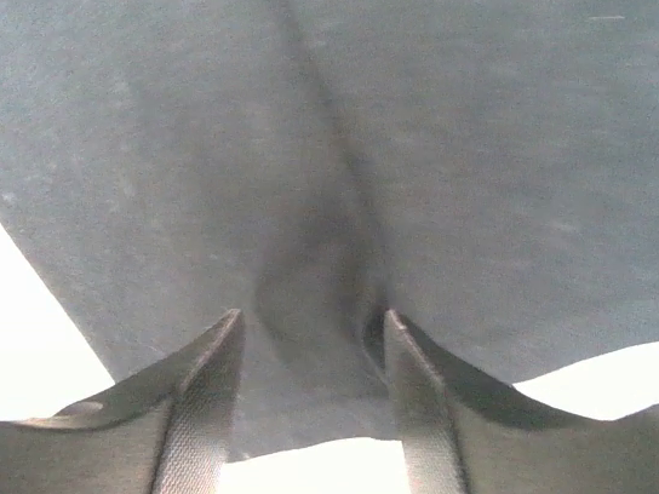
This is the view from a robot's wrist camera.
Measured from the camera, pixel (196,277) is 16.7 cm away.
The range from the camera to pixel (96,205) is 16.3 cm.
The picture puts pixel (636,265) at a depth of 13.6 cm.
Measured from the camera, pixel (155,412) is 7.2 cm away.
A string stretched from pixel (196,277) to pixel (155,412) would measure 9.8 cm.
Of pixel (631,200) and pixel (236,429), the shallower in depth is pixel (631,200).
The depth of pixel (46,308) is 18.8 cm.
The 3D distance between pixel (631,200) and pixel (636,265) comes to 2.0 cm.
